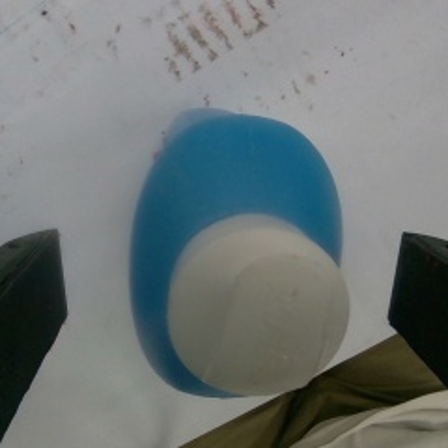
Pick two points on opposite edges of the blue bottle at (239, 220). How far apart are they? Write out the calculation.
Actual span ~ 6.0 cm
Edges: (239, 114), (239, 394)
Span in pixels = 394 - 114 = 280 px
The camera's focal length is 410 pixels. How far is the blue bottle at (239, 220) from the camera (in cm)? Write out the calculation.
Distance from the camera = focal length * actual span / span in pixels = 410 * 6.0 / 280 = 8.8 cm
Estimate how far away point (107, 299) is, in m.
0.273
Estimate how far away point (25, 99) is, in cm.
23.6
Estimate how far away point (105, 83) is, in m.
0.236
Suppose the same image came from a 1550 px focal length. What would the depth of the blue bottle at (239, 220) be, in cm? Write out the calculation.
Distance from the camera = focal length * actual span / span in pixels = 1550 * 6.0 / 280 = 33.2 cm
